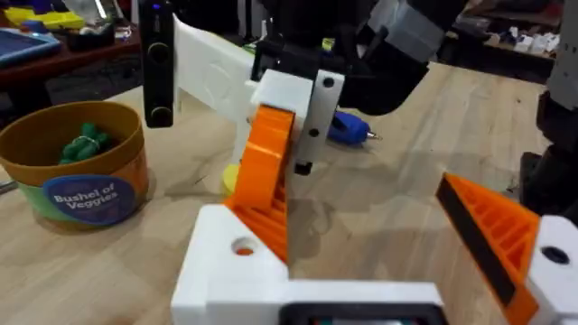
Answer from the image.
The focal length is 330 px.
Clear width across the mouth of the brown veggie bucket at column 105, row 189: 14cm
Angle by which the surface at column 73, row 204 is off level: 82°
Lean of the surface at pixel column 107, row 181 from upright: 6°
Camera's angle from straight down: 54°
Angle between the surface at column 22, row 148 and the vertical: 10°
